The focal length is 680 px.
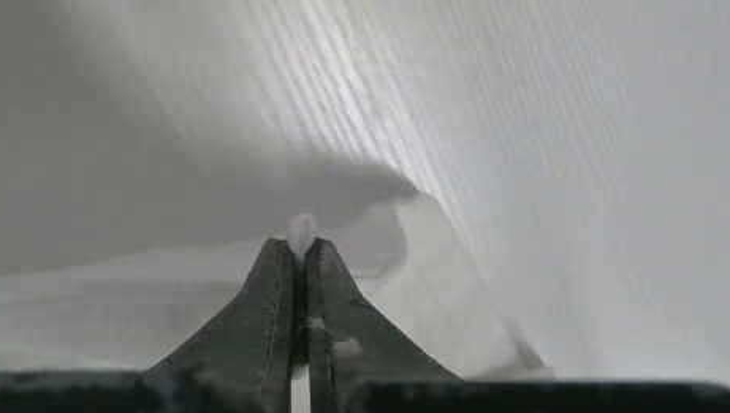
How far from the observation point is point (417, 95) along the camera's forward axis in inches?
10.43

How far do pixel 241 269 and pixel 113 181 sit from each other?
0.059m

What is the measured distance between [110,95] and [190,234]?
2.34 inches

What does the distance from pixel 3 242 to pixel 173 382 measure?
0.234 m

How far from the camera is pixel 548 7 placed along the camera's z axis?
10.67 inches

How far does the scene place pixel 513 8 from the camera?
0.876ft

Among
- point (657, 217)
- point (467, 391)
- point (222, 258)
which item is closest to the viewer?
point (467, 391)

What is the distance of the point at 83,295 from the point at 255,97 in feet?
0.322

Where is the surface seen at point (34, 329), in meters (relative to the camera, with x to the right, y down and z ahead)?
(-0.124, 0.046, 0.245)

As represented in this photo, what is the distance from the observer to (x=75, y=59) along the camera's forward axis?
0.227 m

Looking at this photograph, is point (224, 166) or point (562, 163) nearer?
point (224, 166)

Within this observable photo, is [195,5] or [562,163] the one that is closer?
[195,5]

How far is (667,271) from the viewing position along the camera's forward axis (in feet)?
1.046

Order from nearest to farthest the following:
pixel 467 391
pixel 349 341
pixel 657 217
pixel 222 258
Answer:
pixel 467 391
pixel 349 341
pixel 222 258
pixel 657 217

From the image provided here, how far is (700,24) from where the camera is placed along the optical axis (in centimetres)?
29.2

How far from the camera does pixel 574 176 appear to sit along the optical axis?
0.293m

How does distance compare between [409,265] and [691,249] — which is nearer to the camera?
[409,265]

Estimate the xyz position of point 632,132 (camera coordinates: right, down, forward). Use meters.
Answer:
(0.112, -0.032, 0.296)

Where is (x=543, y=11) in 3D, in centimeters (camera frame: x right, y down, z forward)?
(6.9, -7.7, 27.1)

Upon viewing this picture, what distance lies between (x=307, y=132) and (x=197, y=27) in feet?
0.183

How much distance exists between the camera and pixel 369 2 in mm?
251

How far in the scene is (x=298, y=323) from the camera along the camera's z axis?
0.104m

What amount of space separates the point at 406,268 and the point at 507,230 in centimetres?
4.6
